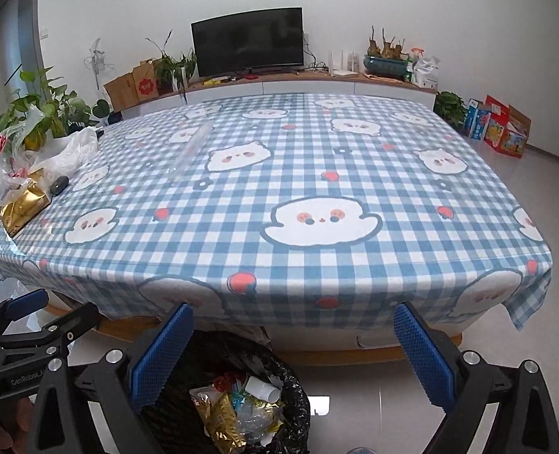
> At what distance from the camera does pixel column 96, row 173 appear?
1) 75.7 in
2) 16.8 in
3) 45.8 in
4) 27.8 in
2) 16.8 in
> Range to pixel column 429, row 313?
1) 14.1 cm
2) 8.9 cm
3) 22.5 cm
3) 22.5 cm
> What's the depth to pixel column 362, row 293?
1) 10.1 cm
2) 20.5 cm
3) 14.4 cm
2) 20.5 cm
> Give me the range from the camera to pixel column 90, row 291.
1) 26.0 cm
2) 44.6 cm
1) 26.0 cm
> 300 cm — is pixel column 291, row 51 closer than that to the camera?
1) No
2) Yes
2) Yes
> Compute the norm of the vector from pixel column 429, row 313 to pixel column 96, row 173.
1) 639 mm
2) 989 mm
1) 639 mm
